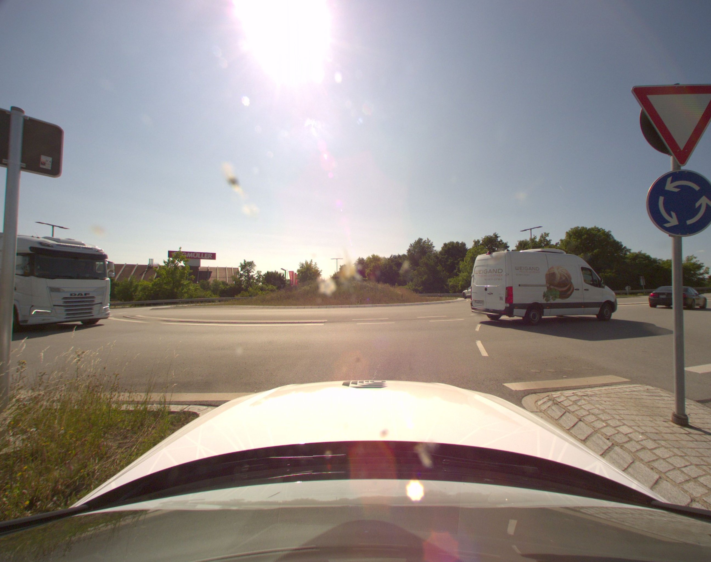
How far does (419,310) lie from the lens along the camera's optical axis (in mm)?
14952

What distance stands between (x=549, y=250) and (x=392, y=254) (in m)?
68.4

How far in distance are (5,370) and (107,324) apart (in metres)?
8.74

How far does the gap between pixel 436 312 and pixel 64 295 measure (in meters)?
16.2

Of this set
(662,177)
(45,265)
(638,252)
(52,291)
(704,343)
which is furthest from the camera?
(638,252)

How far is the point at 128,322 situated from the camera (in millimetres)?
12449

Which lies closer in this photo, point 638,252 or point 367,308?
point 367,308

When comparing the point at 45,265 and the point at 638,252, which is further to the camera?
the point at 638,252

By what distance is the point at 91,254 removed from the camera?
11.9 meters

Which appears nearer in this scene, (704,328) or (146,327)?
(704,328)

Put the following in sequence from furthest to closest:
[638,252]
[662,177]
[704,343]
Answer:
[638,252]
[704,343]
[662,177]

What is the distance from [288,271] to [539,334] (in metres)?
73.4

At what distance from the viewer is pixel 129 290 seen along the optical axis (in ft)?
243

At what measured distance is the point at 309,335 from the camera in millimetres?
7860

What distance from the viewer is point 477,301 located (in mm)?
9896

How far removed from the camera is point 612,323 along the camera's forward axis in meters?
9.39

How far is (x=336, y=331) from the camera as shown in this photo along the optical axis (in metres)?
8.51

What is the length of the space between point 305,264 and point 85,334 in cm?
6986

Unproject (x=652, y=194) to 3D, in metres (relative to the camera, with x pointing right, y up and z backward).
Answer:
(2.68, 0.77, -2.44)

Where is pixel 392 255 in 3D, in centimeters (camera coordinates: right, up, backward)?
(942, 693, -7799)

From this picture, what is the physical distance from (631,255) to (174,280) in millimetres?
92907

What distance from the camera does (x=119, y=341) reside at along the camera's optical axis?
25.5 feet

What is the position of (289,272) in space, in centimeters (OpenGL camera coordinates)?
(-2025, 206, -7631)
